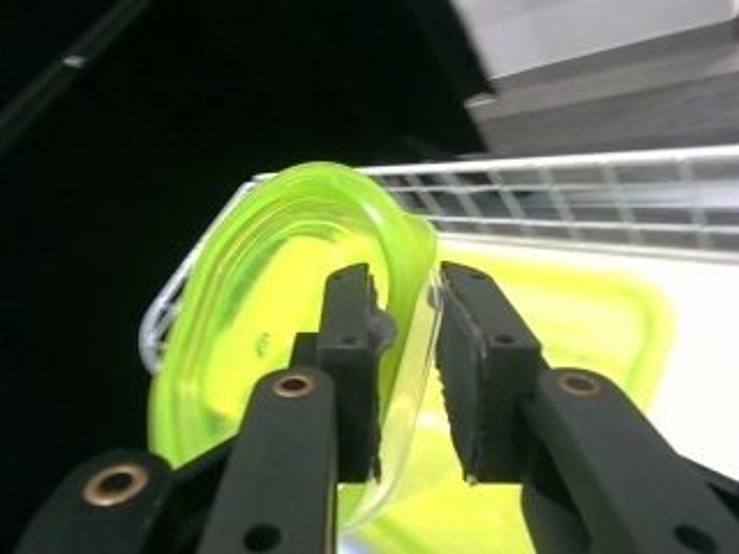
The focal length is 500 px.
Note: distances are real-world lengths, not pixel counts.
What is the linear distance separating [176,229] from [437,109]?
0.766 meters

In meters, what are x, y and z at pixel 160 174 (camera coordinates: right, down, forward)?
(-0.481, -0.236, 1.141)

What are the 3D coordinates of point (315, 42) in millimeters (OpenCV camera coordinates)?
(-143, -614, 1307)

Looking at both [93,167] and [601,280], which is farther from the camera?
[93,167]

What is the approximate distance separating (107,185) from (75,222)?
4.04 inches

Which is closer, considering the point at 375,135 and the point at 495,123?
the point at 375,135

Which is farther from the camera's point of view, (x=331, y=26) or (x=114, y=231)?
(x=331, y=26)

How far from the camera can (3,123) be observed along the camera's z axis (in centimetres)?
91.0

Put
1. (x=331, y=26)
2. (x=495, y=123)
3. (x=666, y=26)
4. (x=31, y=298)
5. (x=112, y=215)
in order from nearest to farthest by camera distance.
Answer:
(x=31, y=298)
(x=112, y=215)
(x=331, y=26)
(x=666, y=26)
(x=495, y=123)

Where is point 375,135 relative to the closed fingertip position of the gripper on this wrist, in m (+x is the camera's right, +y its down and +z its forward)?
(0.010, -0.431, 1.382)

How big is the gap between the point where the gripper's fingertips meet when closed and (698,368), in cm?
12.5

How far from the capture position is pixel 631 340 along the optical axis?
14.9cm

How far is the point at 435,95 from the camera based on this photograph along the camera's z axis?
1354 mm

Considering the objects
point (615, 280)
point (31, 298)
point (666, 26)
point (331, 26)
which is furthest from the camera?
point (666, 26)

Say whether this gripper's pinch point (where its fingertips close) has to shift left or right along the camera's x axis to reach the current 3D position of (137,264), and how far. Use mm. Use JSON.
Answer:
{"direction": "left", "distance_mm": 542}

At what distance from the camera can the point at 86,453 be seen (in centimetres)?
113.6

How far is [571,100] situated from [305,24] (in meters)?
0.905

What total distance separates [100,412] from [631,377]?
49.46 inches

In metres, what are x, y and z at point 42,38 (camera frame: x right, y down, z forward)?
(-0.630, -0.461, 0.947)

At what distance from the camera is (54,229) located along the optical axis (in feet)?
3.322

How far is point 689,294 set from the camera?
0.627ft

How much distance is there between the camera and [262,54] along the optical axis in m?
1.265

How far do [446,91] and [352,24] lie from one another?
29.7 cm

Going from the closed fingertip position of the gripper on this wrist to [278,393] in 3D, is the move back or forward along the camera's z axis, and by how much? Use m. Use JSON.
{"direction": "back", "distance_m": 0.041}

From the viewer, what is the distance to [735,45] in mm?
1406

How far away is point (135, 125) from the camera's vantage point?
3.546ft
